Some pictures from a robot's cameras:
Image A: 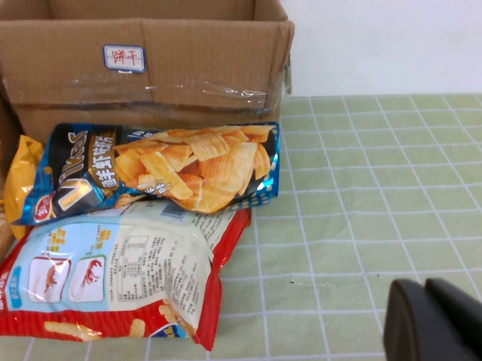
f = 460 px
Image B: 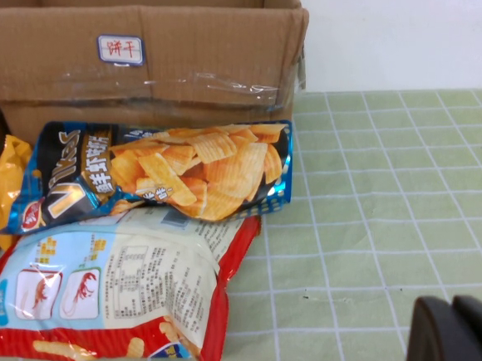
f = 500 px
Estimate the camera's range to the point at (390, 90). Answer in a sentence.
Measured from the camera, the point at (390, 90) is 70.1 centimeters away.

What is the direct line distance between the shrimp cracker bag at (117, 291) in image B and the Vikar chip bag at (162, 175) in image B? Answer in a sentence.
The distance from the shrimp cracker bag at (117, 291) in image B to the Vikar chip bag at (162, 175) in image B is 9.6 centimeters.

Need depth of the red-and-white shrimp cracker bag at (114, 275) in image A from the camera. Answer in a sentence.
The distance between the lens and the red-and-white shrimp cracker bag at (114, 275) in image A is 36.7 centimeters.

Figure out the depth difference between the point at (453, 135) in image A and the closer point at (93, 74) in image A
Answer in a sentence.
The distance from the camera to the point at (453, 135) in image A exceeds that to the point at (93, 74) in image A by 16.9 centimeters.

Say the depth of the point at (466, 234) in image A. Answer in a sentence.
The point at (466, 234) in image A appears at a camera distance of 49.2 centimeters.

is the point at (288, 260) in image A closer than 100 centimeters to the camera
yes

